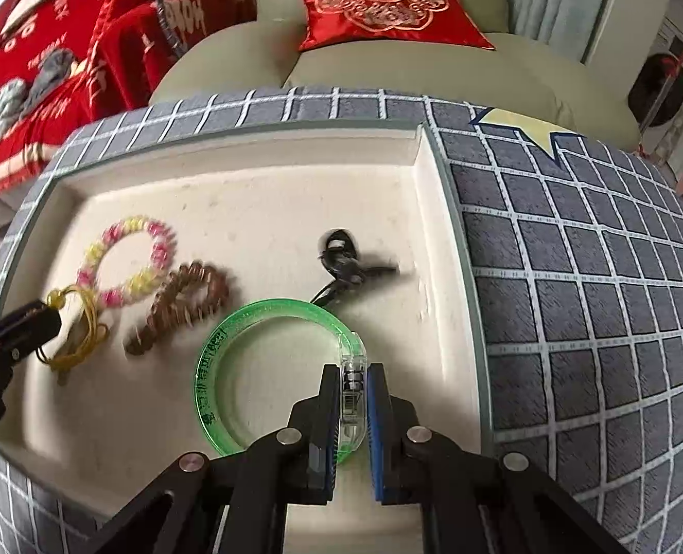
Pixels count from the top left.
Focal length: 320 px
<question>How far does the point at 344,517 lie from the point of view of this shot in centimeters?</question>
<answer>10.4 centimetres or so.</answer>
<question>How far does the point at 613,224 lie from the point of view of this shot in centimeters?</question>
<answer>17.7 centimetres or so.</answer>
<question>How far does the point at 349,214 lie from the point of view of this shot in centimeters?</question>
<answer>17.4 centimetres or so.</answer>
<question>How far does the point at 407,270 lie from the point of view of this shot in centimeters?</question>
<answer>15.7 centimetres or so.</answer>
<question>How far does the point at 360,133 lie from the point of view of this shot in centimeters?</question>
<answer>17.2 centimetres or so.</answer>
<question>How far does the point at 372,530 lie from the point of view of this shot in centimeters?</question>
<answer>10.1 centimetres or so.</answer>
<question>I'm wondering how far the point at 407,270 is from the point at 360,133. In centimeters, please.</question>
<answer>approx 8.5 centimetres</answer>
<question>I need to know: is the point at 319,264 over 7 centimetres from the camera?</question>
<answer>yes</answer>
